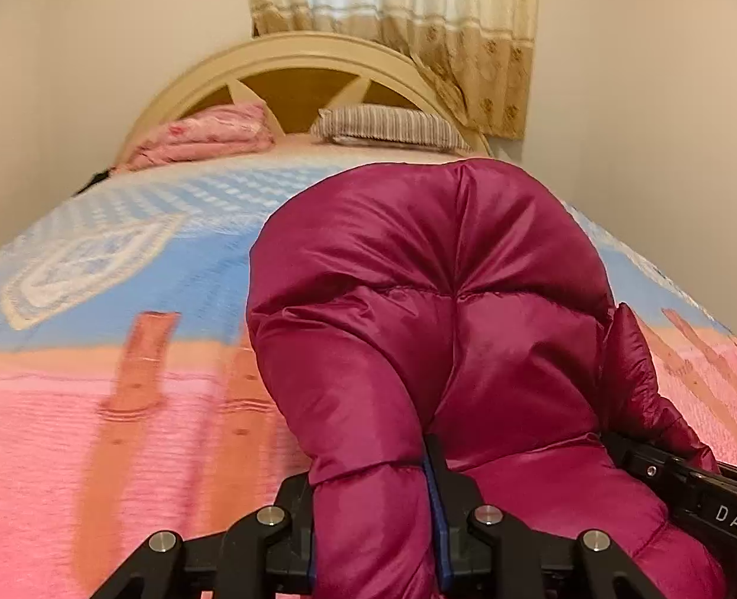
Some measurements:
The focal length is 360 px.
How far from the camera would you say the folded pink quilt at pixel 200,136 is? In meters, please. The depth is 1.093 meters.
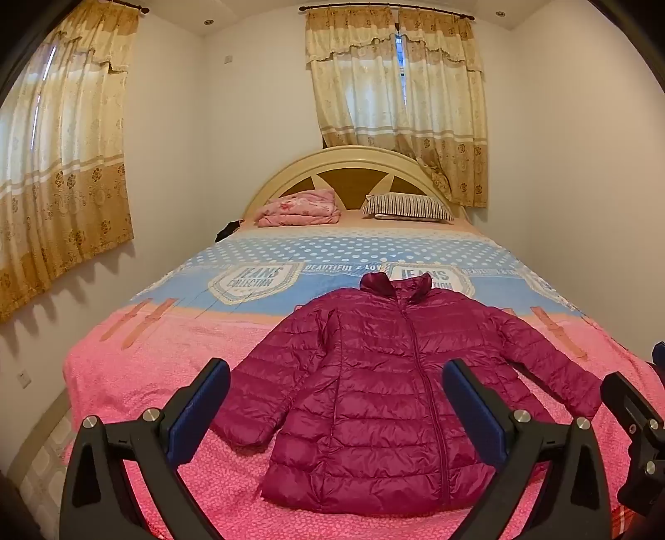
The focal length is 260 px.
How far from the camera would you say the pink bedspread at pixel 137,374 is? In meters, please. The depth is 0.392 meters.
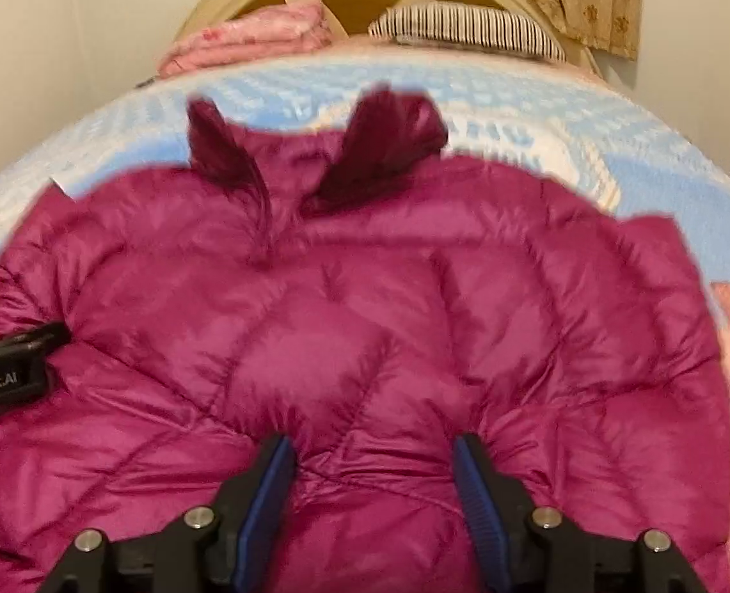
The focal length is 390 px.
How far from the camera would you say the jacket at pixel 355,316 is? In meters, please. The depth is 0.138 meters.
